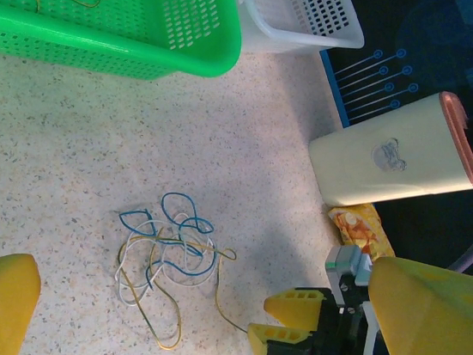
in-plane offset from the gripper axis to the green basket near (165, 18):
Left 0.047 m / up 0.034 m.
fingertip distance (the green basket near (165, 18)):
0.357 m.
